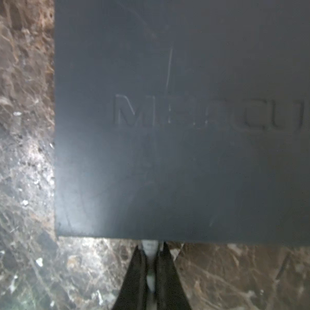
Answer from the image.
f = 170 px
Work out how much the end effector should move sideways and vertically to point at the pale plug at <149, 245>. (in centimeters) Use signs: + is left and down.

+0, -2

